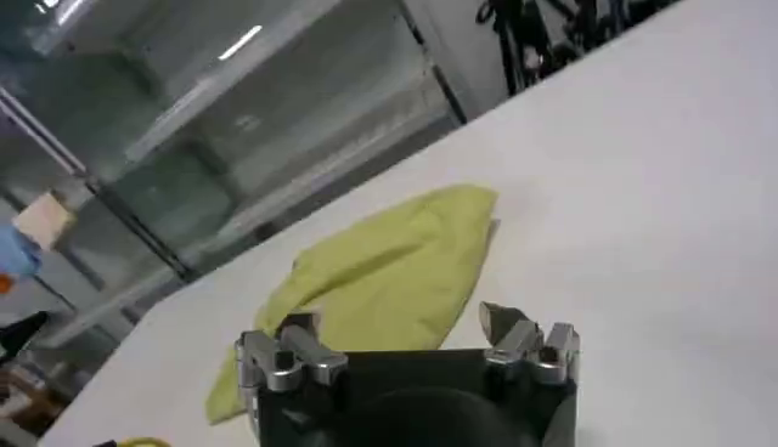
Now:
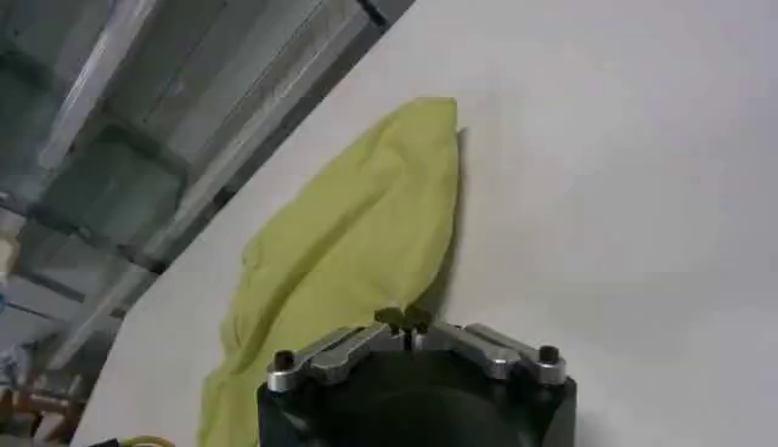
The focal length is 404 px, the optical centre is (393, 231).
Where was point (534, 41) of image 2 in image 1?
[611, 156]
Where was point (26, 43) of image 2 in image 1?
[155, 58]
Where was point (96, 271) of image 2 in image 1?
[123, 263]
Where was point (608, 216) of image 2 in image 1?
[663, 303]
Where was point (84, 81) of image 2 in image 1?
[193, 97]
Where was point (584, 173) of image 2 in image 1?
[644, 265]
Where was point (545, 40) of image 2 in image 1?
[621, 157]
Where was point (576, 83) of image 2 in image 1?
[646, 195]
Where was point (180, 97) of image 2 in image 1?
[260, 132]
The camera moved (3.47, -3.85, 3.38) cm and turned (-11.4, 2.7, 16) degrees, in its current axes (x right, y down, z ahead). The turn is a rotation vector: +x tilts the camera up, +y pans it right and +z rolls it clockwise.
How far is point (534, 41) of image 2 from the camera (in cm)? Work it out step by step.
Same point in image 1: (611, 156)
Lens distortion: small
Without the rotation = (611, 156) rotated by (11.4, -2.7, -16) degrees = (560, 13)
Disparity in y = 13 − 41 = -28 px
Pixels from centre = 13 − 231 = -218 px
Depth = (focal length × move down − pixels from centre × move ahead) ÷ disparity = (404 × (-3.85) − (-218) × 3.38) ÷ (-28) = (-1555.4 − (-736.84)) ÷ (-28) = -818.56 ÷ (-28) = 29.2 cm
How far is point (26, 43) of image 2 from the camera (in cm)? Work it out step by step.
Same point in image 1: (155, 58)
Lens distortion: small
Without the rotation = (155, 58) rotated by (11.4, -2.7, -16) degrees = (47, 35)
Disparity in x = 47 − 26 = 21 px
Pixels from centre = 47 − 393 = -346 px
Depth = (focal length × move right − pixels from centre × move ahead) ÷ disparity = (404 × 3.47 − (-346) × 3.38) ÷ 21 = (1401.88 − (-1169.48)) ÷ 21 = 2571.36 ÷ 21 = 122.4 cm
